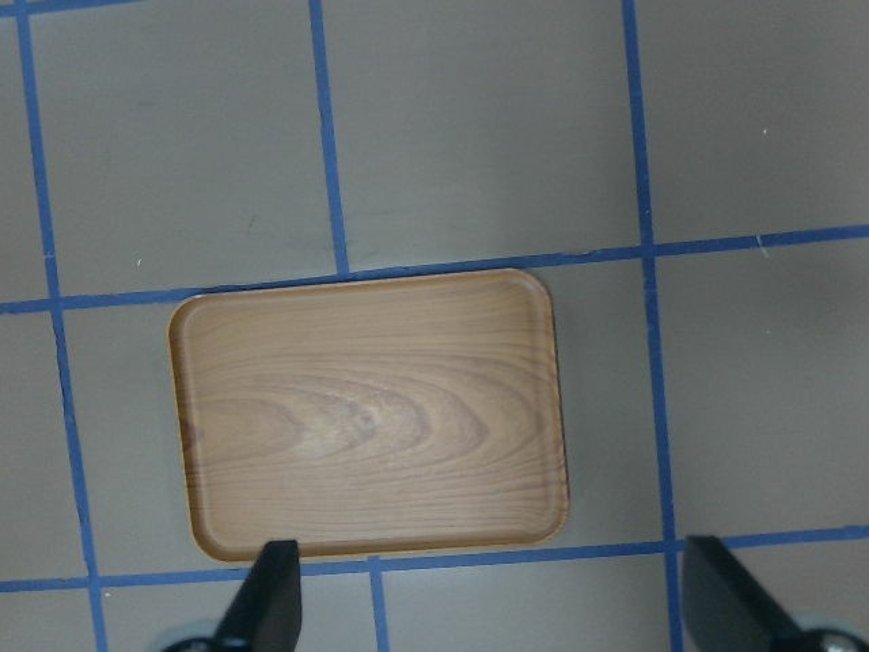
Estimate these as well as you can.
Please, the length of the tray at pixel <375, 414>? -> Maybe 31.1 centimeters.
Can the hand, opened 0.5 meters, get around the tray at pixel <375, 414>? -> yes
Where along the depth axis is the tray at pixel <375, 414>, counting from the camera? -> The depth is 51.6 centimeters.
